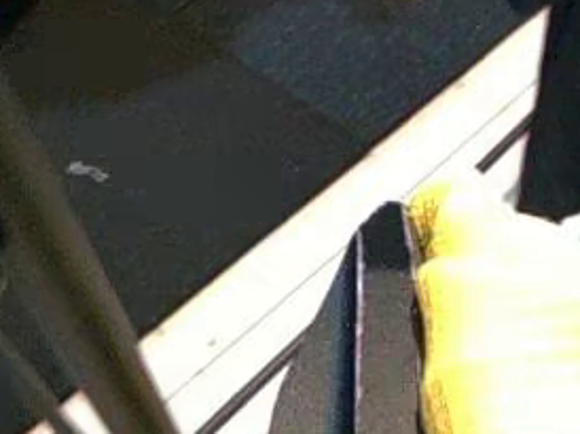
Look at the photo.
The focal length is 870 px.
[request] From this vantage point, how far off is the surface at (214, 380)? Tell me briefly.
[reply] The range from the camera to the surface at (214, 380) is 98.6 cm.
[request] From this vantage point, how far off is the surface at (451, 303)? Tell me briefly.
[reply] The range from the camera to the surface at (451, 303) is 7.7 cm.
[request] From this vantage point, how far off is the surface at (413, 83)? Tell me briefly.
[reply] The range from the camera to the surface at (413, 83) is 121.2 cm.
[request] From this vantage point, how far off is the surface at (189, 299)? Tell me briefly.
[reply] The range from the camera to the surface at (189, 299) is 105.2 cm.
